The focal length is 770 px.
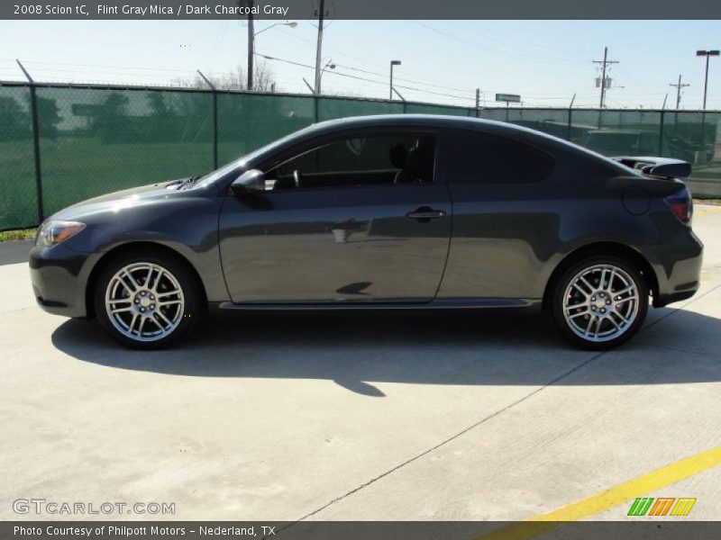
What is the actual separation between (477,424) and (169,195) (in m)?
2.72

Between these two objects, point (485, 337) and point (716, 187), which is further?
point (716, 187)

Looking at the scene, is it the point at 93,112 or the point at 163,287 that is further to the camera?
the point at 93,112

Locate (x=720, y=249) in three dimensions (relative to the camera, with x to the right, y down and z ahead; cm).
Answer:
(456, -26, 980)

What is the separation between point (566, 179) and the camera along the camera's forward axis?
17.9 ft

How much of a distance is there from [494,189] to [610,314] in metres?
1.20

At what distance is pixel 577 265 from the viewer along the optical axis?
5379mm

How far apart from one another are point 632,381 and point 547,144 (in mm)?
1759

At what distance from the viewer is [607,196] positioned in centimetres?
539

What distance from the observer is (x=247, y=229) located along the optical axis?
5.27 metres

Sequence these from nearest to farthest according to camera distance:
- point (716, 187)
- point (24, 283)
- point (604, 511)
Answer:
point (604, 511), point (24, 283), point (716, 187)

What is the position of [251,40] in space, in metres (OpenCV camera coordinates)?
(-5.06, -10.69, 36.09)

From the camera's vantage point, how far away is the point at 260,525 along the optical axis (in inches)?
124

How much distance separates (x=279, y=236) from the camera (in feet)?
17.3

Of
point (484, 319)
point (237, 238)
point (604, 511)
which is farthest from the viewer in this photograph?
point (484, 319)

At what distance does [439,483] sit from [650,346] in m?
2.78

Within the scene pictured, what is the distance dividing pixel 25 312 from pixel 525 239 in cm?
415

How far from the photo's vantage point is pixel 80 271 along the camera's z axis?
5.33m

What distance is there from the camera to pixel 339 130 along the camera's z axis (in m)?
5.50

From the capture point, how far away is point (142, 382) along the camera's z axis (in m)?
4.76

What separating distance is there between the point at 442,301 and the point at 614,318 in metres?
1.22

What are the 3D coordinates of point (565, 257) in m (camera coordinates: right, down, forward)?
(1.43, -0.08, 5.41)

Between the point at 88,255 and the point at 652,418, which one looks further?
the point at 88,255
